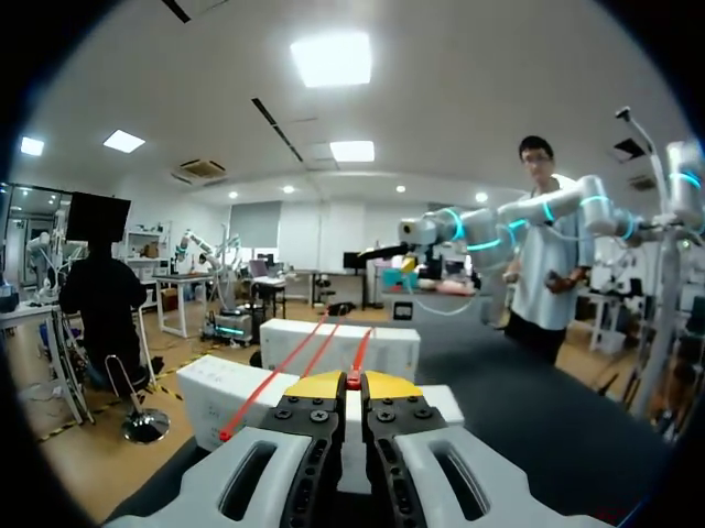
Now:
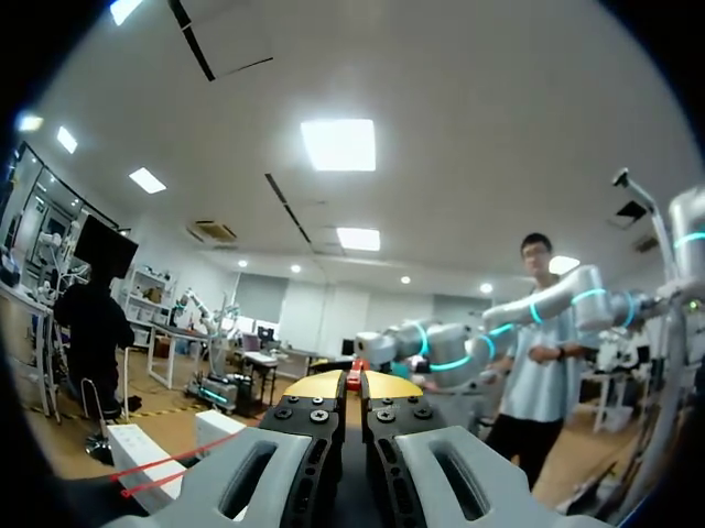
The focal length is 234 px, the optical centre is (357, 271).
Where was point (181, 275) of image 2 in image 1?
[173, 223]
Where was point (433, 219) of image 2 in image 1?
[428, 128]
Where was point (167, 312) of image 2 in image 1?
[167, 264]
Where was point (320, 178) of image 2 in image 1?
[310, 95]
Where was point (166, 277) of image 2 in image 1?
[159, 229]
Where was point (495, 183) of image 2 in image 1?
[491, 96]
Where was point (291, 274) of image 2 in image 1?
[284, 196]
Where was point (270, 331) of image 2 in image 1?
[270, 256]
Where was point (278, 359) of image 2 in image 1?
[286, 279]
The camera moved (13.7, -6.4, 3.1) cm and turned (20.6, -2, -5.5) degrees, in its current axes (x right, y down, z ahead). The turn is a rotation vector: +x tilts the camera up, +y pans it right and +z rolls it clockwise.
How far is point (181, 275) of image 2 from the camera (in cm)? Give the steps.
Match in image 1: (173, 223)
Lens distortion: too large to triangulate
Depth by eye: about 411.1 cm
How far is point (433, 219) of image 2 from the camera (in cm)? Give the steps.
Match in image 1: (428, 128)
Lens distortion: too large to triangulate
Depth by eye: about 274.4 cm
